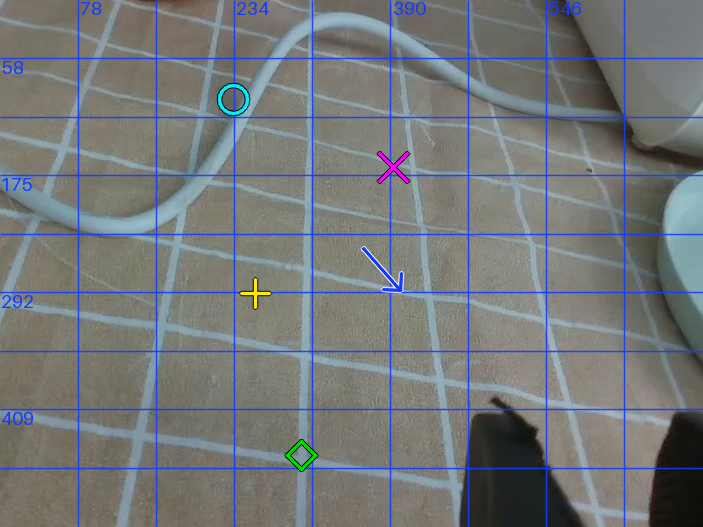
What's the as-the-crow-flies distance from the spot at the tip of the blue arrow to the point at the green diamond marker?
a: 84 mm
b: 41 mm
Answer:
a
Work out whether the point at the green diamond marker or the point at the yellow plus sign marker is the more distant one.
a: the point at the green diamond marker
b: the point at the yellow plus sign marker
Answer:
b
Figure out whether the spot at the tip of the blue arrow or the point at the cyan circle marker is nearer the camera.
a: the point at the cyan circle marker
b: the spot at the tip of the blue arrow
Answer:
b
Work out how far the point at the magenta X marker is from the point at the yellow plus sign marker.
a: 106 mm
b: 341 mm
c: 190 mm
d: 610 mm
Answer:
a
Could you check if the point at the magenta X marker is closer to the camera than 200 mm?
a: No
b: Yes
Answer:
a
